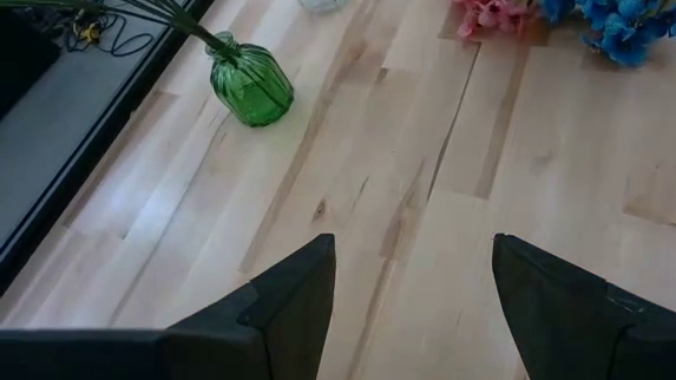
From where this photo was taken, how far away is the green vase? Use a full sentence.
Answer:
Looking through the camera, the green vase is about 34.0 cm away.
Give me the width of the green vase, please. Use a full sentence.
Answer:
The real width of the green vase is roughly 7.9 cm.
